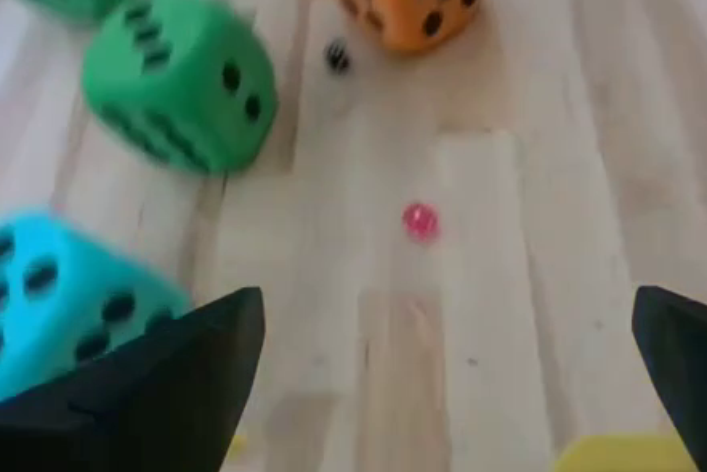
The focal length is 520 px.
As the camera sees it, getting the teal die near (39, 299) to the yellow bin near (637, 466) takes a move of 246 mm right, 68 mm down and 3 mm back.
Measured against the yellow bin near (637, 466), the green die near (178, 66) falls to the left in the image.
